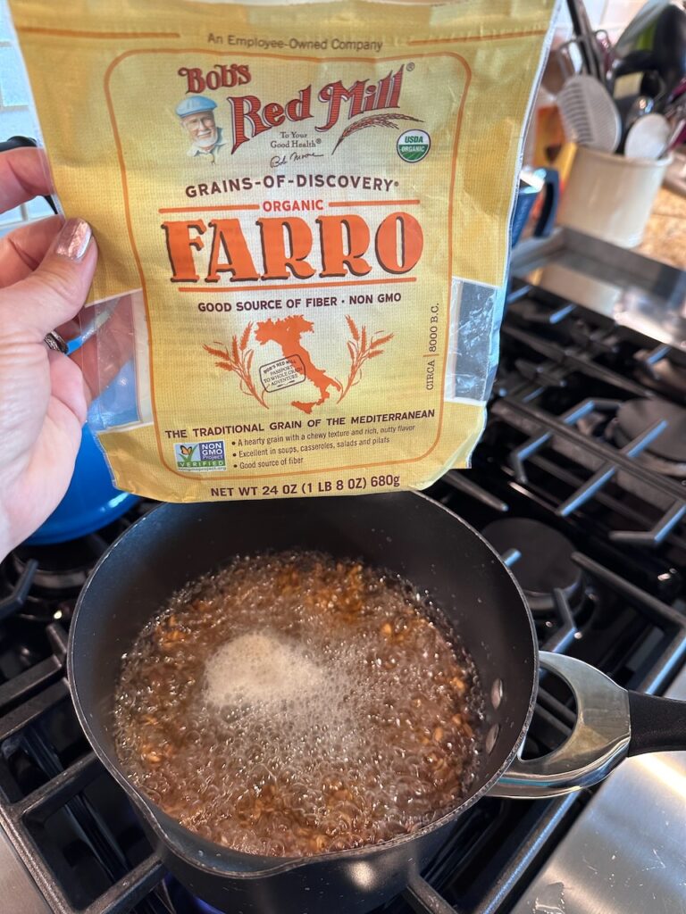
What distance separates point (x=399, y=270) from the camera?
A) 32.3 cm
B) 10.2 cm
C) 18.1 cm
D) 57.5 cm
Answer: D) 57.5 cm
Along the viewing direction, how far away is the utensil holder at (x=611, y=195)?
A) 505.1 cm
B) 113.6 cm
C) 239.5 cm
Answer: B) 113.6 cm
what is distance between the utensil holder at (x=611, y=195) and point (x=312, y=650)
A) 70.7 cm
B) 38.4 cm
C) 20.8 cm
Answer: A) 70.7 cm
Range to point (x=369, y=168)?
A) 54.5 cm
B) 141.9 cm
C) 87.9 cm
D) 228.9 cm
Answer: A) 54.5 cm
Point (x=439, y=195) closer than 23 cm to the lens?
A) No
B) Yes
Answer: A) No
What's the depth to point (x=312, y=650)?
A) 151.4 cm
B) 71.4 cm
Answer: B) 71.4 cm
